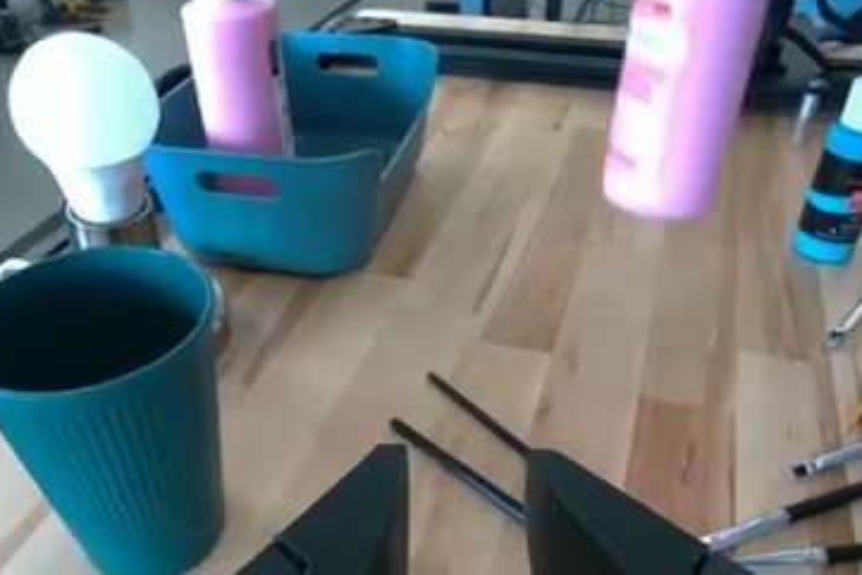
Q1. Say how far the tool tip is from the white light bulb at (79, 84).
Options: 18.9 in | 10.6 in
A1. 10.6 in

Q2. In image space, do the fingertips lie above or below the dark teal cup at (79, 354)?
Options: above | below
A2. below

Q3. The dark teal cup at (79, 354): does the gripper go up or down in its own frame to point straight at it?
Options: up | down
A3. down

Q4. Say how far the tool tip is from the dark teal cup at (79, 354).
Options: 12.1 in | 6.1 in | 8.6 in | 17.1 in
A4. 8.6 in

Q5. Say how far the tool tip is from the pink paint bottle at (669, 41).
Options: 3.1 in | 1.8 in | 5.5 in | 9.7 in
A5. 9.7 in

